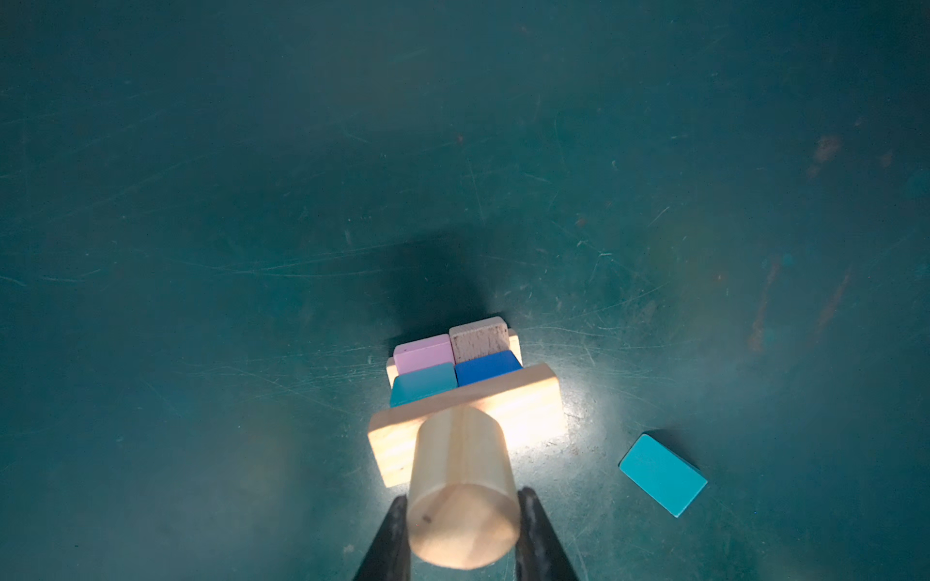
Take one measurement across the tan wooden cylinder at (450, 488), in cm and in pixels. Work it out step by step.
Actual size ~ 2.9 cm
Endpoints: (408, 493), (514, 482)
Apparent size = sqrt((514 - 408)**2 + (493 - 482)**2) = 107 px
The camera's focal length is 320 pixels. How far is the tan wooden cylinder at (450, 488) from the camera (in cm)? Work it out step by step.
Distance = focal length * actual size / apparent size = 320 * 2.9 / 107 = 8.7 cm
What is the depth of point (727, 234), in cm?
19.6
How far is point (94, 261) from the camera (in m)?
0.170
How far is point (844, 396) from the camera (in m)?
0.230
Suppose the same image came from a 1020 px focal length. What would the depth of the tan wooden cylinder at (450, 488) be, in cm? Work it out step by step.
Distance = focal length * actual size / apparent size = 1020 * 2.9 / 107 = 27.6 cm
